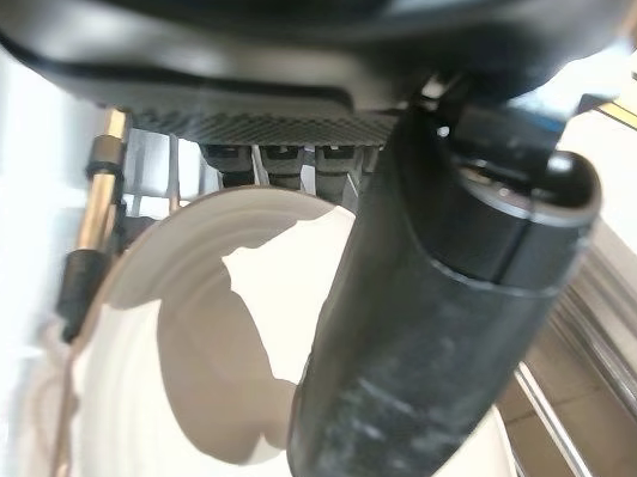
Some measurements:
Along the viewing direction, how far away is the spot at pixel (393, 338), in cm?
6.1 cm.

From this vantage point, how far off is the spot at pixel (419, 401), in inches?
2.5 in.

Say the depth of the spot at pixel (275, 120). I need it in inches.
3.0 in.

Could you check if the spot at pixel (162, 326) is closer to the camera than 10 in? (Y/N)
Y.

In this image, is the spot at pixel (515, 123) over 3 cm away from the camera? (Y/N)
Y.

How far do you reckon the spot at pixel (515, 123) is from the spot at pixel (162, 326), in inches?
5.3 in.

